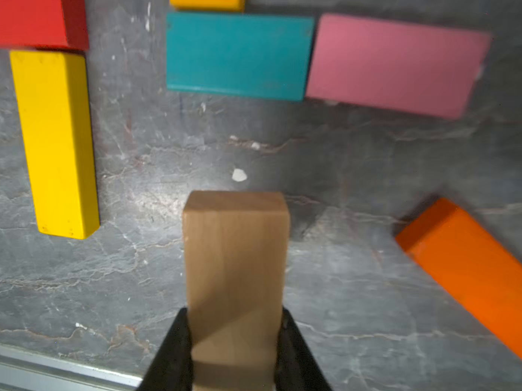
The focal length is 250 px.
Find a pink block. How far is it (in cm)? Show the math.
Position in the image: (402, 66)
Edge pixels: (313, 52), (475, 77)
Apparent size = sqrt((475 - 313)^2 + (77 - 52)^2) = 164 px
Real size ≈ 6.1 cm
Depth = focal length * real size / apparent size = 250 * 6.1 / 164 = 9.3 cm
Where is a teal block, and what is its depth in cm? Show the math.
Position in the image: (242, 55)
Edge pixels: (167, 50), (309, 59)
Apparent size = sqrt((309 - 167)^2 + (59 - 50)^2) = 142 px
Real size ≈ 6.0 cm
Depth = focal length * real size / apparent size = 250 * 6.0 / 142 = 10.6 cm
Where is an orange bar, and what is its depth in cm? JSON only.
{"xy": [444, 240], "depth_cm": 11.3}
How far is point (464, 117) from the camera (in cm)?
11.1
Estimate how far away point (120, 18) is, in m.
0.12
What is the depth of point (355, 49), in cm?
9.8
